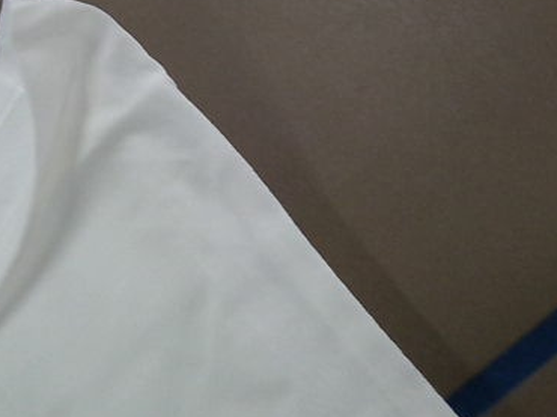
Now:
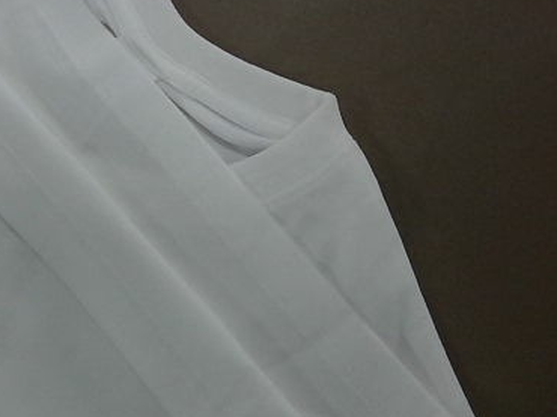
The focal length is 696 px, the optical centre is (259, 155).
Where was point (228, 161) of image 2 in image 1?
out of view
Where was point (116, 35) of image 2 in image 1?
out of view
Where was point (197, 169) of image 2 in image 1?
out of view
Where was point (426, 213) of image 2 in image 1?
out of view
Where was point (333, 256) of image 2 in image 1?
out of view
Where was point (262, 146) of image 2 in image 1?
out of view
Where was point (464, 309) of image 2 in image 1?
out of view
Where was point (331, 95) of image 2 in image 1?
out of view
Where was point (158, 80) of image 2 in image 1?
out of view
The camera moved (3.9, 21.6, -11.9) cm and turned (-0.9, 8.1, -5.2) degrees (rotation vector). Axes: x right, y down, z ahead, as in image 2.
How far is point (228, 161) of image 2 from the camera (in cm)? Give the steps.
Same point in image 1: out of view, so can't triangulate
Depth by eye: about 29.8 cm
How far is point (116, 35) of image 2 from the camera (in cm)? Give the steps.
Same point in image 1: out of view, so can't triangulate
Depth by eye: about 31.9 cm
